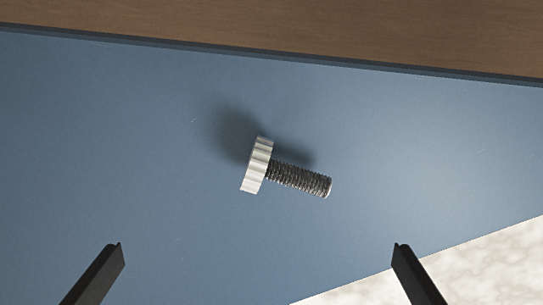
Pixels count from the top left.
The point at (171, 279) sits 8.0 inches from the camera.
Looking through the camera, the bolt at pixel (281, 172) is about 5.7 inches away.
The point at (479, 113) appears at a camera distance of 5.8 inches.
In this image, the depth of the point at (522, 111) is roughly 5.7 inches.
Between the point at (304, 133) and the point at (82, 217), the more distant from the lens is the point at (82, 217).
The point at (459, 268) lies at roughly 7.4 inches from the camera.
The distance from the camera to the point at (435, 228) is 6.9 inches.
